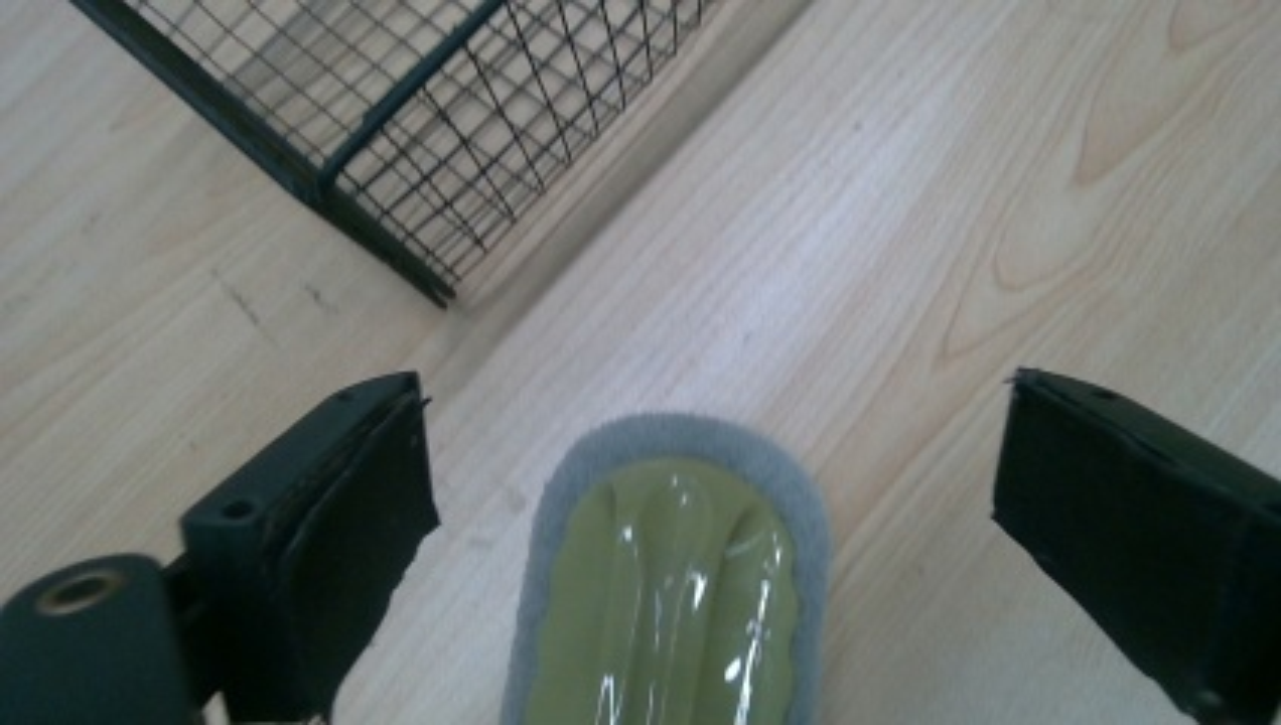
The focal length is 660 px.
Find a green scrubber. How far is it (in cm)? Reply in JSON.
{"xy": [666, 590], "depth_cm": 15.0}
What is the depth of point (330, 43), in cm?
24.9
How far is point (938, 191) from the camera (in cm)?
20.7
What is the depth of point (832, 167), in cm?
21.3
